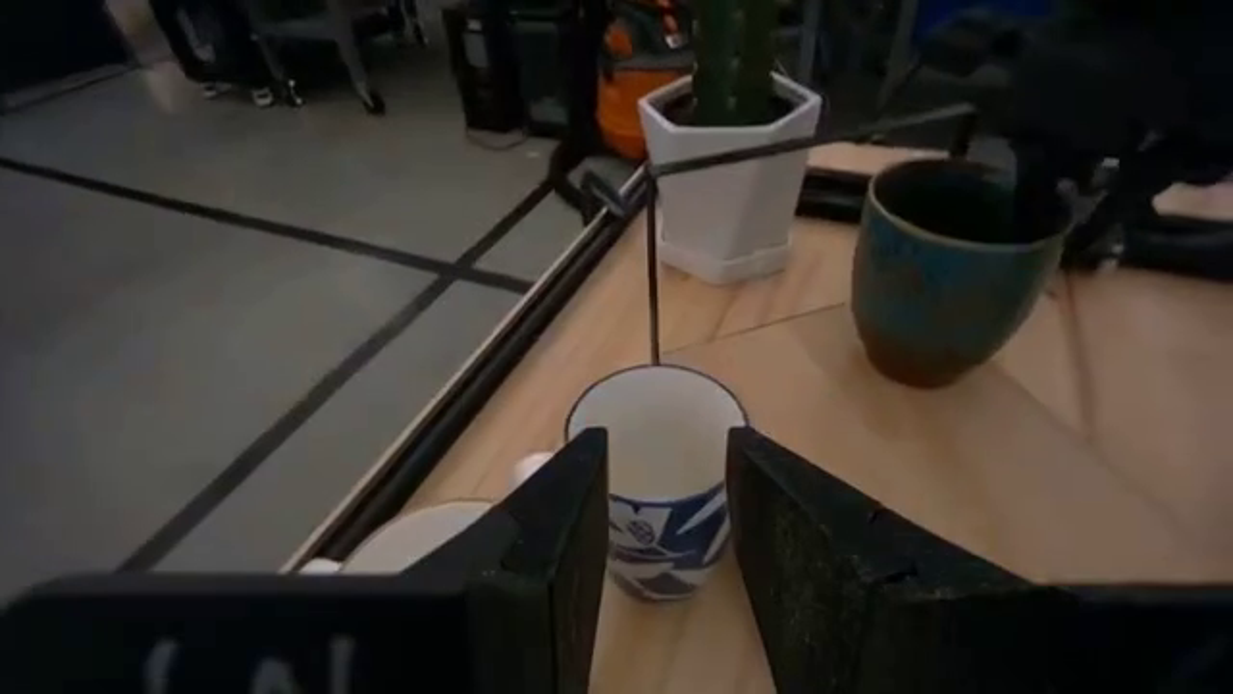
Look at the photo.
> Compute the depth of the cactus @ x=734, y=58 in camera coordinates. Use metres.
Looks like 0.456m.
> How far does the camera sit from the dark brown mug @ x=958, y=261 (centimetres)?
I'd estimate 31.0cm.
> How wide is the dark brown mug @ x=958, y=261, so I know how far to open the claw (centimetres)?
10.1cm
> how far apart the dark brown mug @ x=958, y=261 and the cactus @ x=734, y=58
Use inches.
Approximately 9.5in.
